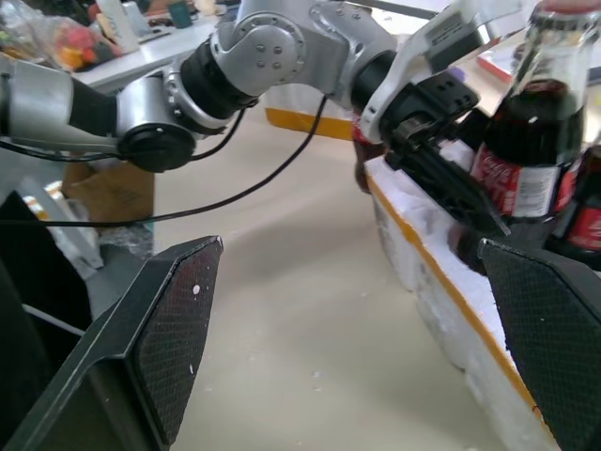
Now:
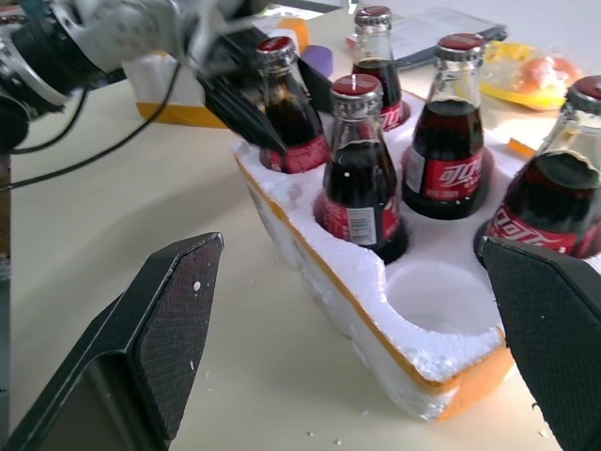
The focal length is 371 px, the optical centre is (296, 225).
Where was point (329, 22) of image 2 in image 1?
hidden
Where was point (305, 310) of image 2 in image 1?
[416, 333]
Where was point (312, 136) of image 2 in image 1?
hidden
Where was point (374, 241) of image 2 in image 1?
hidden
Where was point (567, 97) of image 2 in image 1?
out of view
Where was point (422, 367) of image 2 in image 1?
hidden
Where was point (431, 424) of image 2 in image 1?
out of view
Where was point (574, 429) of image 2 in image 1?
on the gripper
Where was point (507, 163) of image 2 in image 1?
out of view
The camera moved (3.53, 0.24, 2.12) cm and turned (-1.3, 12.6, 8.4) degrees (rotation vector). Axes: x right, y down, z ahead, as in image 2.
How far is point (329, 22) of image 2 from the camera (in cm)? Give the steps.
Match in image 1: hidden, so can't triangulate
Estimated depth ≈ 80.1 cm
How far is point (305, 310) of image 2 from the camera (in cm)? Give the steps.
Match in image 1: (416, 333)
Lens distortion: small
Without the rotation = (416, 333) rotated by (1.3, -12.6, -8.4) degrees = (343, 307)
Shift in x = 343 - 305 = 38 px
Pixels from centre = 343 - 296 = 47 px
Depth = (focal length × move right - pixels from centre × move ahead) / shift = (371 × 3.53 - 47 × 2.12) / 38 = (1309.63 - 99.64) / 38 = 1209.99 / 38 = 31.8 cm
